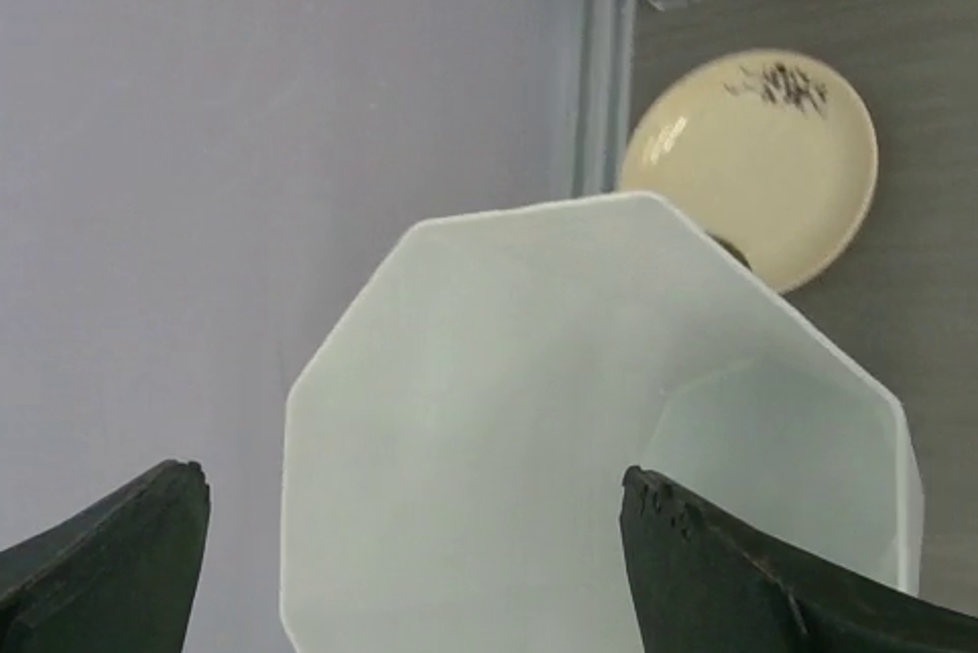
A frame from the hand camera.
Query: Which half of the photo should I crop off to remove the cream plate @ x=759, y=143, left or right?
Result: right
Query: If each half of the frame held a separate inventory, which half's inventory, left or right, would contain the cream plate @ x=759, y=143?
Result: right
